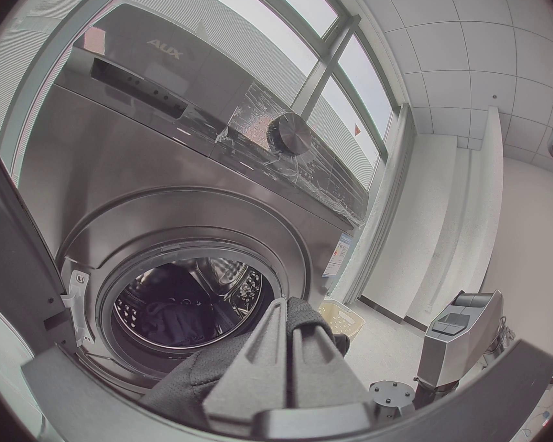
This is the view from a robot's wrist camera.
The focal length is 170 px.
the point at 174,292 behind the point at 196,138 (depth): 30.8 centimeters
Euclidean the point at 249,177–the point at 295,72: 128.9 centimeters
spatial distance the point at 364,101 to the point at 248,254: 198.0 centimeters
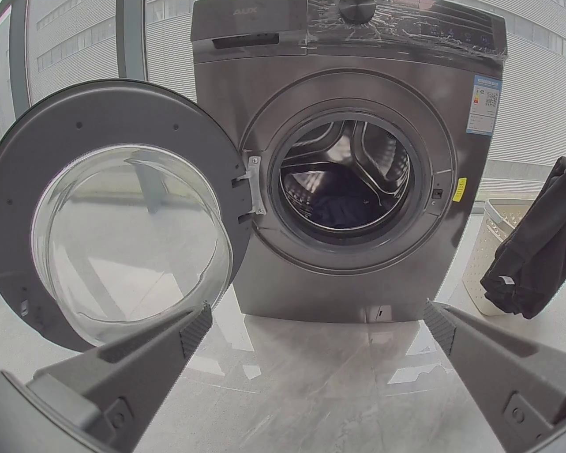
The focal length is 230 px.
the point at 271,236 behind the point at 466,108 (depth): 25.0 centimeters
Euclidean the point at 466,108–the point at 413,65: 13.0 centimeters
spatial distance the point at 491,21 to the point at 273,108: 43.9 centimeters
